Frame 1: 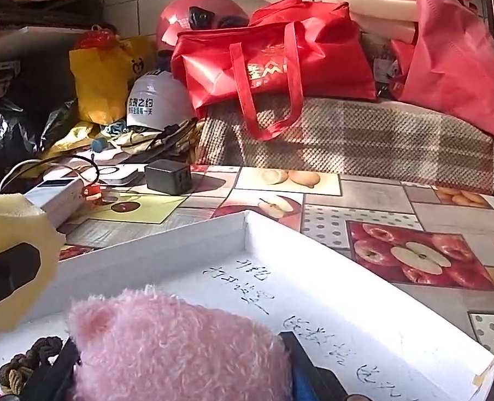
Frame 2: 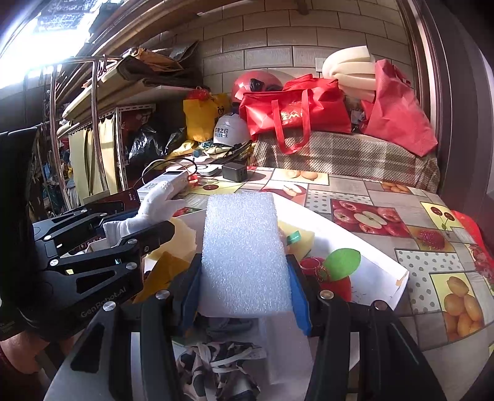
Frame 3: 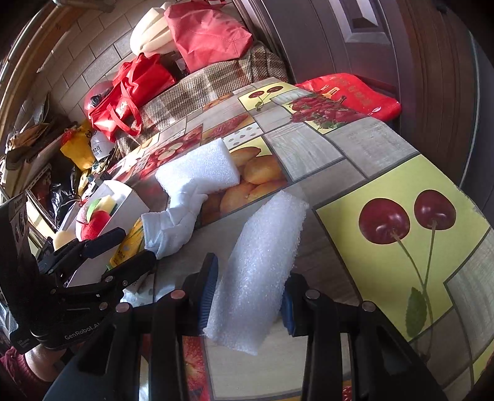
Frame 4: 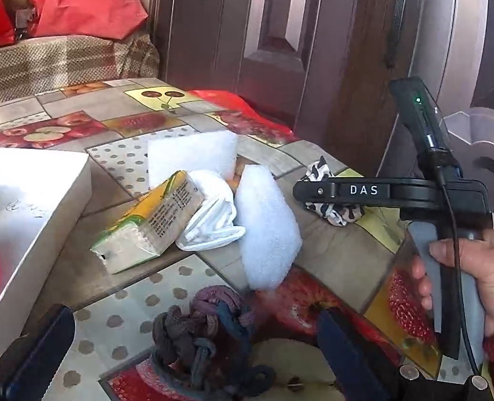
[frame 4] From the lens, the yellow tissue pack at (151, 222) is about 165 millimeters away.
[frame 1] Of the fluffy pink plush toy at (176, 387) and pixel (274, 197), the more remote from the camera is pixel (274, 197).
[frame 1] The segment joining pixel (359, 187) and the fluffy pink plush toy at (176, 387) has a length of 446 millimeters.
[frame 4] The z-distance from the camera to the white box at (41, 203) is 213 millimeters.
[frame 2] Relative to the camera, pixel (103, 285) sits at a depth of 73 millimeters.
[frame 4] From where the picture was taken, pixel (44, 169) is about 224 millimeters away.
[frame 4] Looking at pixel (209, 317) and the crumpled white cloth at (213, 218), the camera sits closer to pixel (209, 317).
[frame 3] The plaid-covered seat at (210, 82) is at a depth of 541 millimeters.
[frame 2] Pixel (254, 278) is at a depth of 106 millimeters.
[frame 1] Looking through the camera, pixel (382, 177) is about 611 millimeters away.
